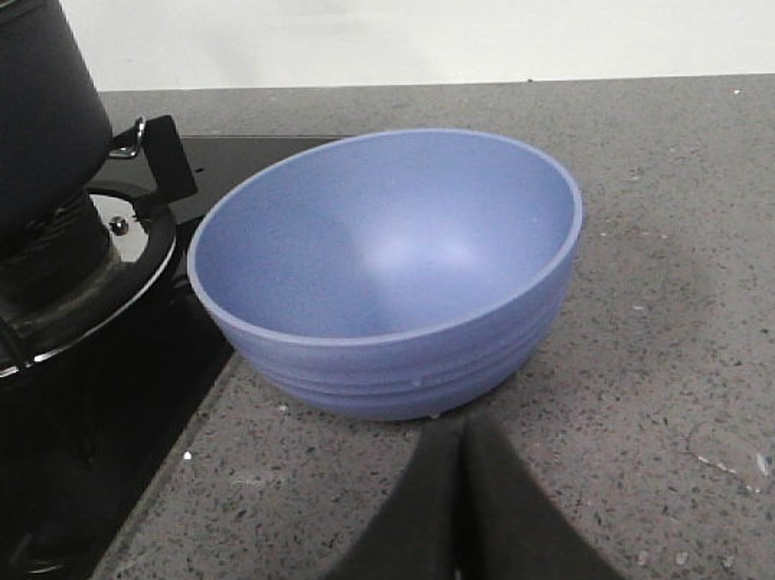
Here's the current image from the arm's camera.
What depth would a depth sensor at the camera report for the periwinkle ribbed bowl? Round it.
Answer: 13 inches
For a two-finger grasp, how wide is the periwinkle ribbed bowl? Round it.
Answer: 5 inches
